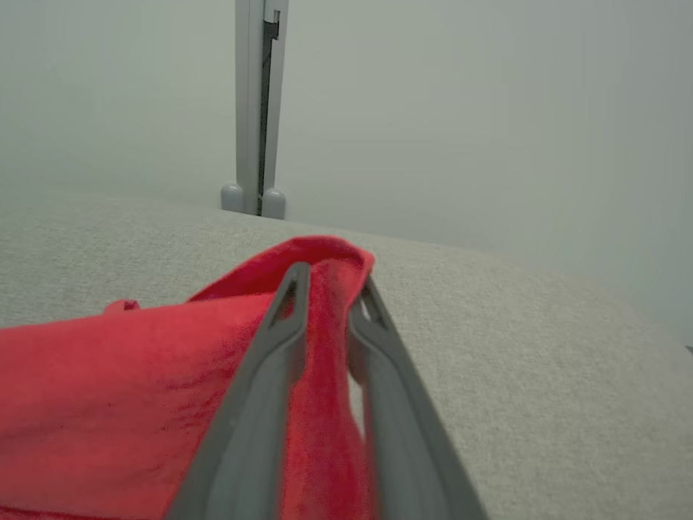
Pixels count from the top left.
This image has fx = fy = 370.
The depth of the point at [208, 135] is 56.5 cm.
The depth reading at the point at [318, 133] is 56.7 cm.
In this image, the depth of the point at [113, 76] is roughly 51.0 cm.
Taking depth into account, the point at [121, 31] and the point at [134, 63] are 4.1 cm apart.
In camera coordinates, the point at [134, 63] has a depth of 50.0 cm.
